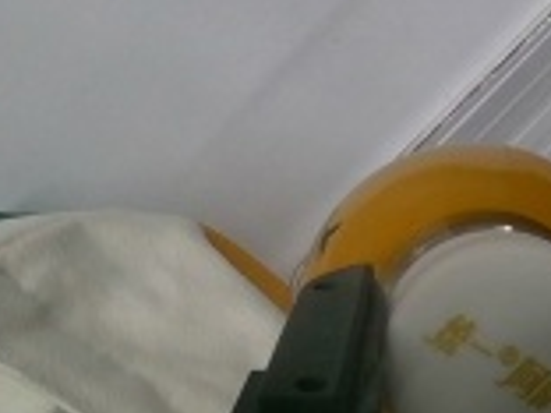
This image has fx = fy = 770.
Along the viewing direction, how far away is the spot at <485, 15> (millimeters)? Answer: 261 millimeters
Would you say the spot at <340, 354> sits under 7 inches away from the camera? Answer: Yes
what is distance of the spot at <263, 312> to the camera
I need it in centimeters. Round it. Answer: 19 centimeters
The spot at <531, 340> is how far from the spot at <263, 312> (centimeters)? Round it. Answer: 11 centimeters
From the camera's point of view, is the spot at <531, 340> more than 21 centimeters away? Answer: No
